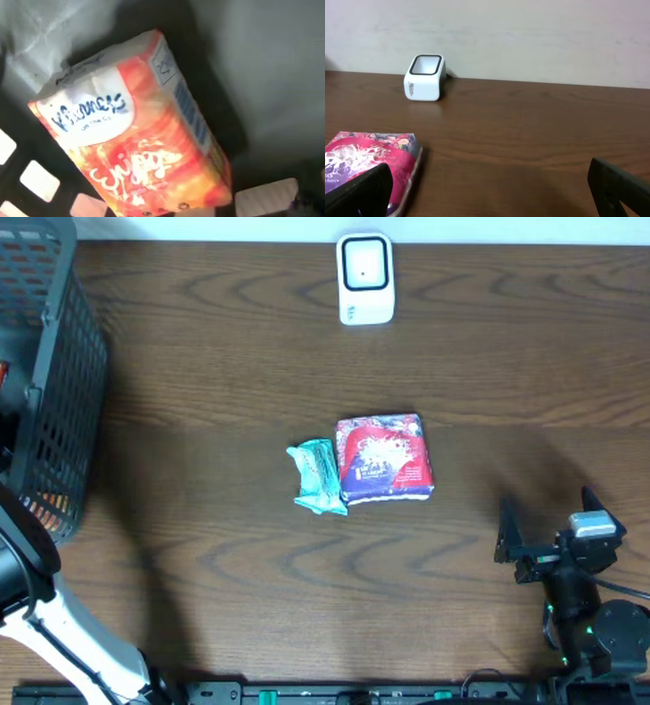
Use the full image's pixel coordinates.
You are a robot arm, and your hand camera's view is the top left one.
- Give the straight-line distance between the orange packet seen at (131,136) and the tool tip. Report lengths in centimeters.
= 2.9
